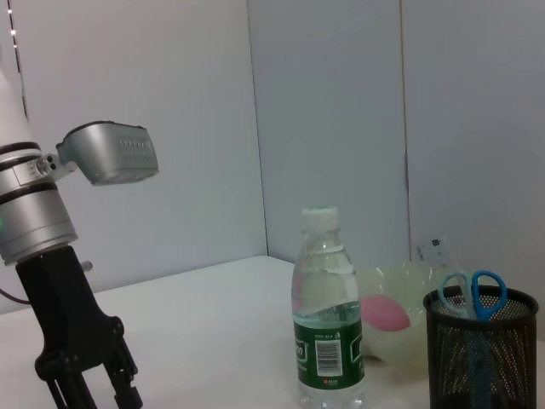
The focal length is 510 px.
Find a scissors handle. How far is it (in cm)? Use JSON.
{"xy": [483, 313], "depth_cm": 40.9}
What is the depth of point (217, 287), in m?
0.842
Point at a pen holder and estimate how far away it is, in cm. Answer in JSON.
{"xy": [481, 361], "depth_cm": 37.5}
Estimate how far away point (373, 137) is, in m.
0.726
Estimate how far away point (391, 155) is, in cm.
70.3
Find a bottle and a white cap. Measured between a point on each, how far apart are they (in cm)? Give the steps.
Bottle: pixel (324, 285), depth ≈ 42.8 cm
White cap: pixel (318, 219), depth ≈ 42.3 cm
Gap in the image plane ≈ 5.5 cm
Depth gap = 42.8 − 42.3 = 0.5 cm
Distance = √(gap in the image plane² + depth gap²) = √(5.5² + 0.5²) = 5.5 cm
